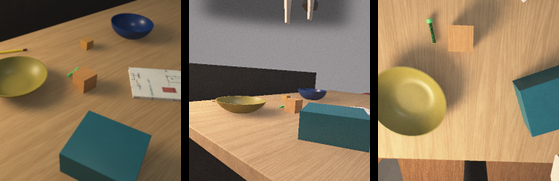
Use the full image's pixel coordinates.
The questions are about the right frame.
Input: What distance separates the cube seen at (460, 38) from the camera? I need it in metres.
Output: 0.307
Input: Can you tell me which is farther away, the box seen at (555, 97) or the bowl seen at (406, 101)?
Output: bowl
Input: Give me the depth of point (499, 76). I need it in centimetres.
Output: 38.1
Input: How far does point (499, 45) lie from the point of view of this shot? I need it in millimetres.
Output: 355
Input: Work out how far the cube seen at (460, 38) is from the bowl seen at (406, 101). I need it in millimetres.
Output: 207
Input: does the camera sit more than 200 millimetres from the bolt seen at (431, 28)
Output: yes
